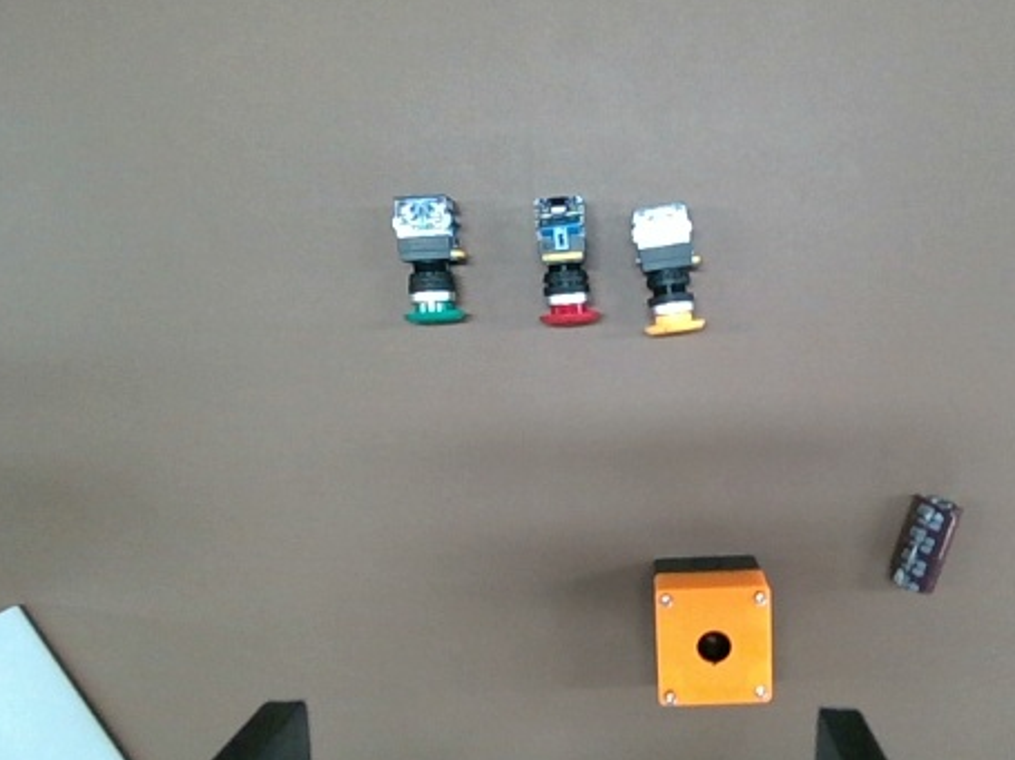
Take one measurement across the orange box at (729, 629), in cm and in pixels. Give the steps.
Real size ≈ 7.1 cm
Endpoints: (657, 633), (771, 628)
Apparent size = √((771 − 657)² + (633 − 628)²) = 114 px
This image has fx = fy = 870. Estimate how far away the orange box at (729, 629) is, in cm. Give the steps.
Distance from the camera = focal length × real size ÷ apparent size = 870 × 7.1 ÷ 114 = 54.2 cm
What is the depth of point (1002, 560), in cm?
59.6
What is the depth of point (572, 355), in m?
0.576
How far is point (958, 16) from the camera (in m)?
0.536
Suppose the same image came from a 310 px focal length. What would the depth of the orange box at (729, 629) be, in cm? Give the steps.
Distance from the camera = focal length × real size ÷ apparent size = 310 × 7.1 ÷ 114 = 19.3 cm
